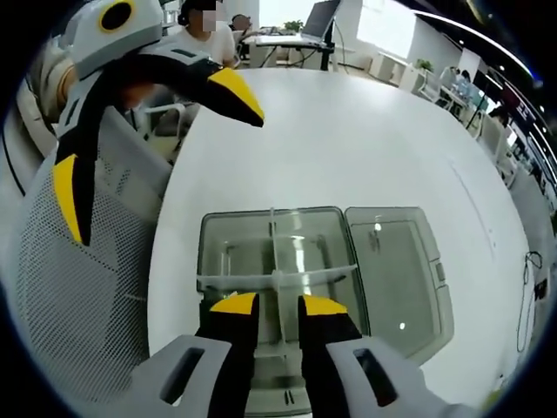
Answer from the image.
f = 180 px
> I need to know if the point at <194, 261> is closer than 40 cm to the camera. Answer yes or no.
yes
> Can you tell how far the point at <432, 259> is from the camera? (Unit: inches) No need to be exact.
About 6 in.
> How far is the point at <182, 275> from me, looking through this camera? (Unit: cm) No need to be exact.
16 cm from the camera.
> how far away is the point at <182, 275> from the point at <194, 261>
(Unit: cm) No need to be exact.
Best guess: 2 cm.
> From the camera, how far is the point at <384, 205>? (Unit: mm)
Roughly 207 mm.
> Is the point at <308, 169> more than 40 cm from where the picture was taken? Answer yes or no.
no
